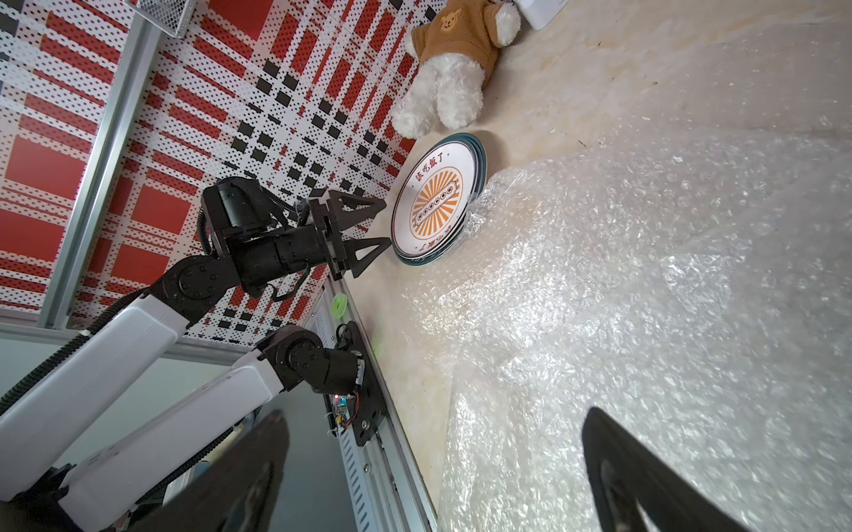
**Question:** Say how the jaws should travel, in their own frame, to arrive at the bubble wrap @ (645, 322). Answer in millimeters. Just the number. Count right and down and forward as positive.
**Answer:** +159, +46, +116

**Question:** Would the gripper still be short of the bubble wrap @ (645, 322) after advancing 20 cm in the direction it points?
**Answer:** No

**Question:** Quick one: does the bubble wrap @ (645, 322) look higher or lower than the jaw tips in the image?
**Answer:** Higher

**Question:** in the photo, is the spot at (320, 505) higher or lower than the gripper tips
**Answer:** Lower

